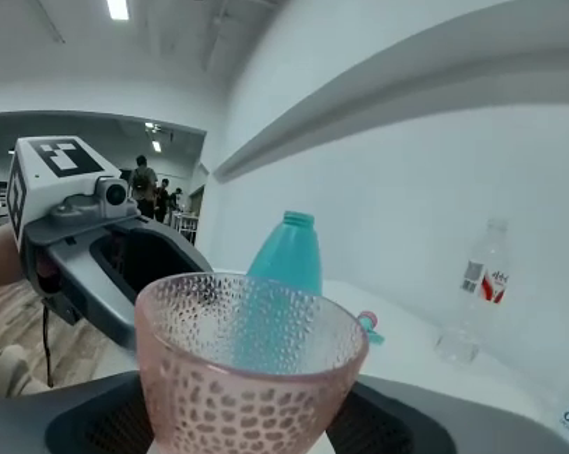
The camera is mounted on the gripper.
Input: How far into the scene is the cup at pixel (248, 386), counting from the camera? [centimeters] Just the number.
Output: 3.8
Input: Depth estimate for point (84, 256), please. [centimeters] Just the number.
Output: 9.9
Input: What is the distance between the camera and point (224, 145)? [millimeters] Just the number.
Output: 2418
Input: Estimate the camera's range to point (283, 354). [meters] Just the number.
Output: 0.089
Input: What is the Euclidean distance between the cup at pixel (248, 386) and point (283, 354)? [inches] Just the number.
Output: 2.3
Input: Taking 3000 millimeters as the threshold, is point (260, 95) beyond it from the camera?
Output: no
